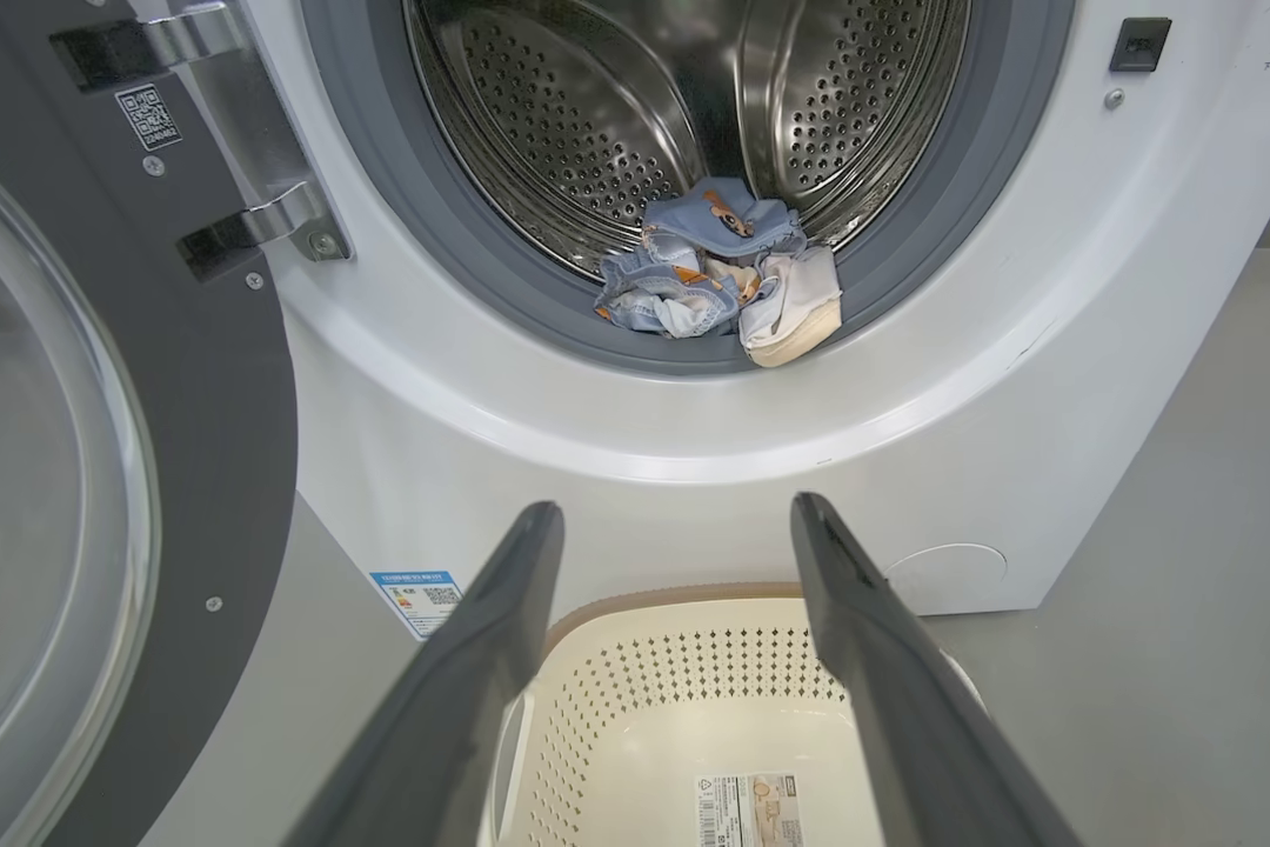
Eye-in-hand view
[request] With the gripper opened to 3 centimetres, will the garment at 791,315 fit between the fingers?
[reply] no
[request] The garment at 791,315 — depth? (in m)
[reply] 0.293
